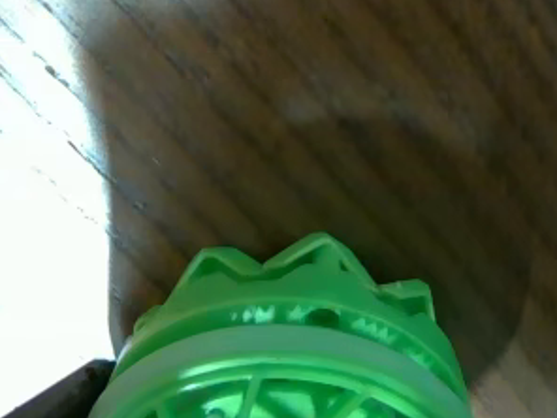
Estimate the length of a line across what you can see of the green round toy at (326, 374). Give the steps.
Actual size ≈ 4.3 cm
Edges: (113, 374), (460, 374)
Apparent size = 460 - 113 = 347 px
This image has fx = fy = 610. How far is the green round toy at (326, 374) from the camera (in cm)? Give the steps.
Depth = focal length · actual size / apparent size = 610 · 4.3 / 347 = 7.6 cm
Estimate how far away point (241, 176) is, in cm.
8.3
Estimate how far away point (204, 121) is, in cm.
8.0
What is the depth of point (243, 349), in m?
0.068
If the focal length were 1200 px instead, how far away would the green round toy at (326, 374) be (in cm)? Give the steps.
Depth = focal length · actual size / apparent size = 1200 · 4.3 / 347 = 14.9 cm
